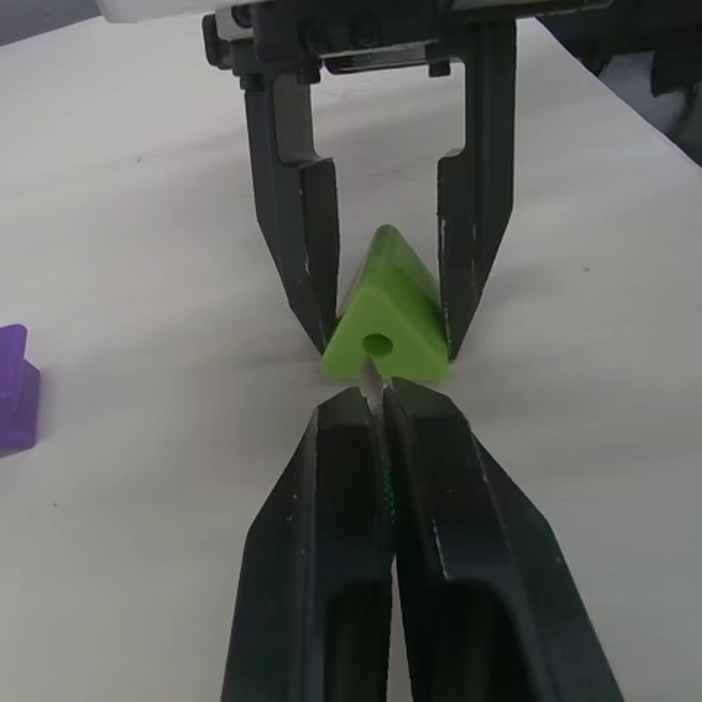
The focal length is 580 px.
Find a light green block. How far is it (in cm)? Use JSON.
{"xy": [391, 321], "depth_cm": 13.6}
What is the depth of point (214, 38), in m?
0.134
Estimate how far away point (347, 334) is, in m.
0.140
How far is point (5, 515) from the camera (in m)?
0.144
